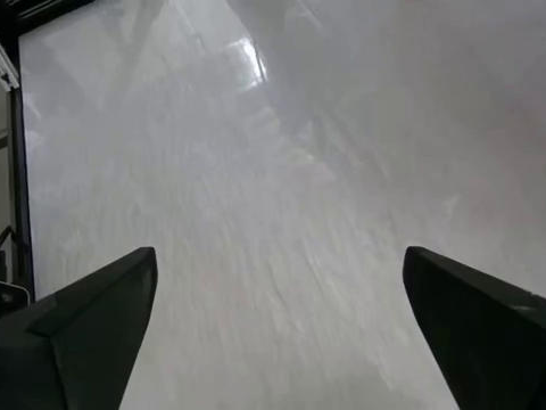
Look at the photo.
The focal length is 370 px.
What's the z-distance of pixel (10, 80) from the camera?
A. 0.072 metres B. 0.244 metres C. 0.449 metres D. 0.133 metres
C. 0.449 metres
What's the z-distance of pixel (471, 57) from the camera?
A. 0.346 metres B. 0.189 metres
A. 0.346 metres
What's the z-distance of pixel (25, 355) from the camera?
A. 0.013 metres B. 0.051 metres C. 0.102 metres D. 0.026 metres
B. 0.051 metres
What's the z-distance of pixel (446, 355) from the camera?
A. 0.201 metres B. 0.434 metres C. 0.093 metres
C. 0.093 metres
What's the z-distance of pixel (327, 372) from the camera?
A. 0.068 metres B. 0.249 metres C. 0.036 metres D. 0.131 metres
B. 0.249 metres
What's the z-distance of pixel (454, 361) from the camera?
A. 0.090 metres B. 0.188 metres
A. 0.090 metres
